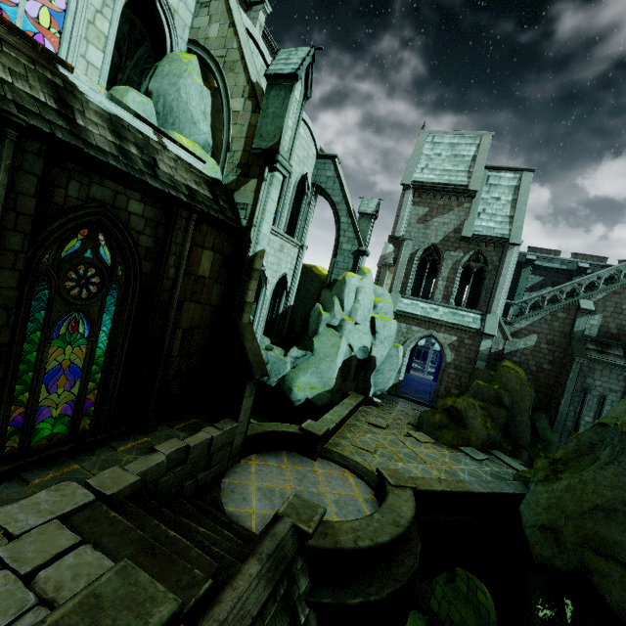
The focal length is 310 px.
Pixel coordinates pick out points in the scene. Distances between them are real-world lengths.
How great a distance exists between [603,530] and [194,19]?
1981 centimetres

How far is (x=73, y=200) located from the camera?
548 cm

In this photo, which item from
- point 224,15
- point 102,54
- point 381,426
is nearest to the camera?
point 102,54

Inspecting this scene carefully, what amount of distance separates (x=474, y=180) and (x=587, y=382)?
50.4ft

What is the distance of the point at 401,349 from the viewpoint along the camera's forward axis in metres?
21.5

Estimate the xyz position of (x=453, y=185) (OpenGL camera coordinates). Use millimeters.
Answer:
(10321, 9386, -23016)

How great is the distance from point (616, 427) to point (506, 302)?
14.7m

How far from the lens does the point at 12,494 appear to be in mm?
5098

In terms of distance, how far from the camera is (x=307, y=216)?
21.8 meters

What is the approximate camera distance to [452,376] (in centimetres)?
2233

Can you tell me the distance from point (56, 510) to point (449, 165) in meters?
28.0

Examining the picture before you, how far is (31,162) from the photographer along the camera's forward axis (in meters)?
4.68

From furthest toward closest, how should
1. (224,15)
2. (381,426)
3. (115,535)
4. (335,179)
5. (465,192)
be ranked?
(465,192)
(335,179)
(381,426)
(224,15)
(115,535)

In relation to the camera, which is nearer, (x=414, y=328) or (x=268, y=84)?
(x=268, y=84)

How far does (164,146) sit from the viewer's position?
786 cm

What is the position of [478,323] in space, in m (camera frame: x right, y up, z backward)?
(11.60, -0.72, -21.91)

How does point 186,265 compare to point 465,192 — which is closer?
point 186,265

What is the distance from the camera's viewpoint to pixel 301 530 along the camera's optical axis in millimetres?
6492

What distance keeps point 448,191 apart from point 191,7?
1911cm

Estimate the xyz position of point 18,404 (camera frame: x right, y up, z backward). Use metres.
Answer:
(-7.67, -2.38, -8.14)

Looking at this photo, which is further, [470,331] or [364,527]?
[470,331]

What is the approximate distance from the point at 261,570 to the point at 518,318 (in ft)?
75.5

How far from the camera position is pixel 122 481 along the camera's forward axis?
5.93 meters
